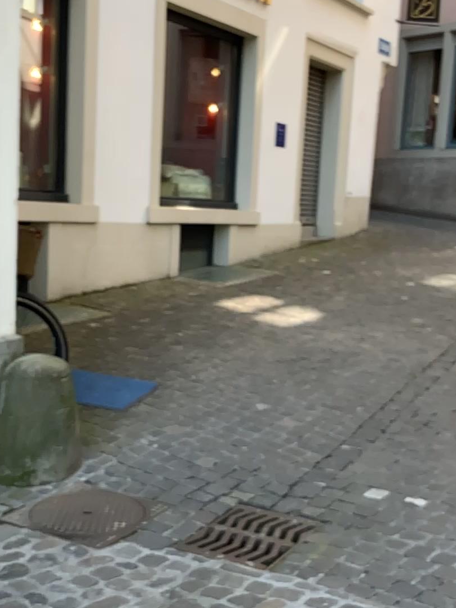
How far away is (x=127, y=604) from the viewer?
114 inches

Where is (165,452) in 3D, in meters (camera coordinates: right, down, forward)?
(-0.30, 0.71, 4.34)

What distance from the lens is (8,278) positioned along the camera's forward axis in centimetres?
401

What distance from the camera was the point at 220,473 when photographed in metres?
4.11

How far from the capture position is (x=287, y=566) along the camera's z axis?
3247mm

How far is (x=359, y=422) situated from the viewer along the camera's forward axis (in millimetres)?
4807

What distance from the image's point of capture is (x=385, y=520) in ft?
11.8

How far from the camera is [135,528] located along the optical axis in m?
3.57

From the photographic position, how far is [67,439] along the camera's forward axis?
14.1ft

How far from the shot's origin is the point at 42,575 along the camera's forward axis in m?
3.11
